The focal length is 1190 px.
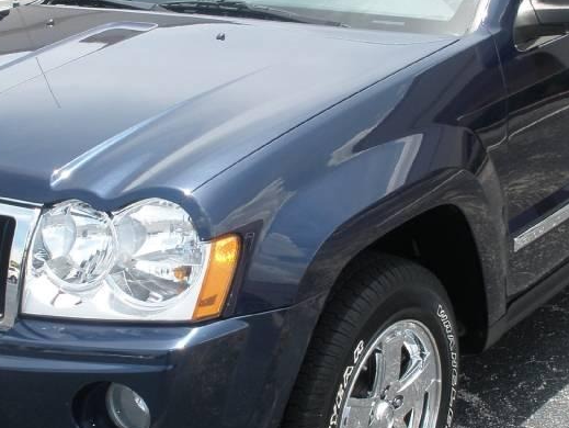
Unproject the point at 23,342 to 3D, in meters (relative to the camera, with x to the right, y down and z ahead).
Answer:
(-0.55, 0.27, 2.50)

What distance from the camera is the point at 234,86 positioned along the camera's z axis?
9.76ft

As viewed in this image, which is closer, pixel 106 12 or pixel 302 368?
pixel 302 368

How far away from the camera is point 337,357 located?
8.93ft

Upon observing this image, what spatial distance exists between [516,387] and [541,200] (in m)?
0.79

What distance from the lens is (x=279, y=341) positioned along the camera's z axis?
255 cm

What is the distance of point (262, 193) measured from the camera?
258 cm

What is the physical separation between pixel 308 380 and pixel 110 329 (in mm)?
487

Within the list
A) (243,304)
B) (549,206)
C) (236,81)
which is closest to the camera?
(243,304)

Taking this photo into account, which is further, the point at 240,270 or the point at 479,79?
the point at 479,79

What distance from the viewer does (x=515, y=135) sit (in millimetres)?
3445

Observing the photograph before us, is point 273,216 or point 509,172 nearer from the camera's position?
point 273,216

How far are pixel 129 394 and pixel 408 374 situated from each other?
2.92ft

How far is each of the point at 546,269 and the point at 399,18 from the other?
0.94 metres

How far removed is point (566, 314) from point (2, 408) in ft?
9.38

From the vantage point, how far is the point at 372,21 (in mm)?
3554

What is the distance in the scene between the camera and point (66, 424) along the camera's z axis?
249 centimetres

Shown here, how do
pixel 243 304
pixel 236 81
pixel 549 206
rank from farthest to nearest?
1. pixel 549 206
2. pixel 236 81
3. pixel 243 304

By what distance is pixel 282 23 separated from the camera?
355 centimetres

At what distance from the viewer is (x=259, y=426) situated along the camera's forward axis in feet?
8.40

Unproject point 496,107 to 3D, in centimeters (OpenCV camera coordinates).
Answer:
(59, -30, 334)

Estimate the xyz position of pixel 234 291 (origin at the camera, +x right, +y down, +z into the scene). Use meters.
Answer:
(-0.11, 0.16, 2.50)

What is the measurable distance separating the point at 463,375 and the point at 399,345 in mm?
1247
